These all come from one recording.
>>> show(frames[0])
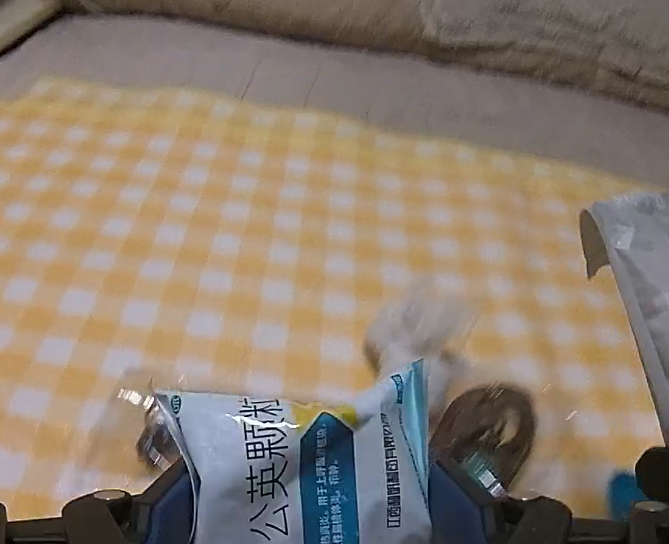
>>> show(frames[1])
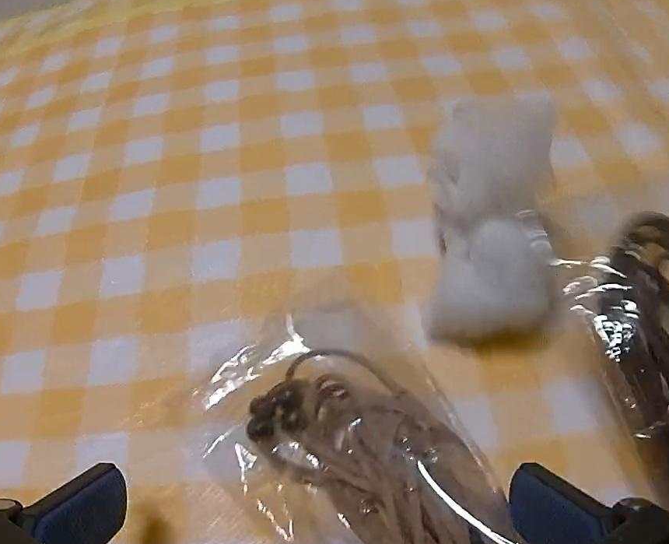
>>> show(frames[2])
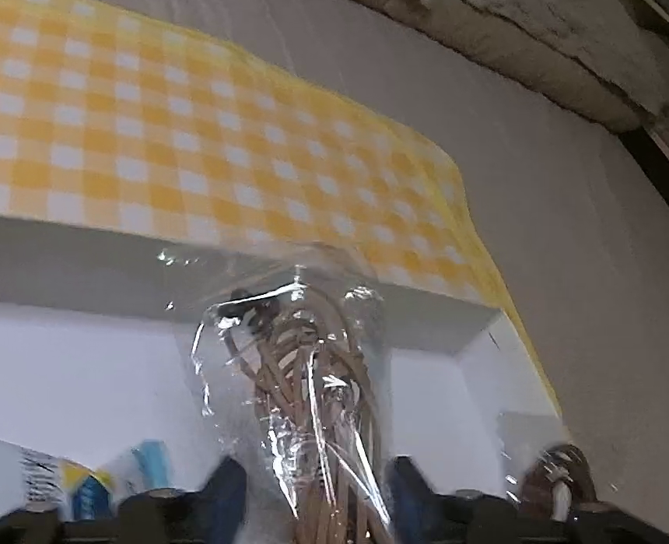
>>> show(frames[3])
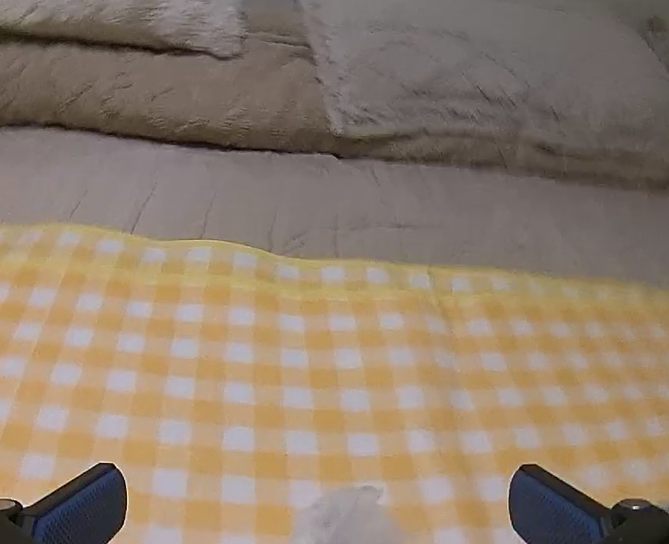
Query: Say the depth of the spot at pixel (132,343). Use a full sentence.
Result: The camera is separated from the spot at pixel (132,343) by 38.6 cm.
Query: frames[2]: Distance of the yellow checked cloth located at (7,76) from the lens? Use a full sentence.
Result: The z-distance from the camera to the yellow checked cloth located at (7,76) is 30.1 cm.
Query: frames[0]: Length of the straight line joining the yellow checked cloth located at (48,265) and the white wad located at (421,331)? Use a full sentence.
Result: A straight line from the yellow checked cloth located at (48,265) to the white wad located at (421,331) would be 23.0 cm long.
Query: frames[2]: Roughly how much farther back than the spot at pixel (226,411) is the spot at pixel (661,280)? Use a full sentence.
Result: Taking the spot at pixel (226,411) as the reference, the spot at pixel (661,280) is farther away by 65.6 cm.
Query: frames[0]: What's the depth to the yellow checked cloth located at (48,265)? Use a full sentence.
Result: In camera coordinates, the yellow checked cloth located at (48,265) has a depth of 33.4 cm.
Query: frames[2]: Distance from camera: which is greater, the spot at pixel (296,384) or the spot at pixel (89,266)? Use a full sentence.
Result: For the spot at pixel (296,384) versus the spot at pixel (89,266), the deeper object is the spot at pixel (89,266).
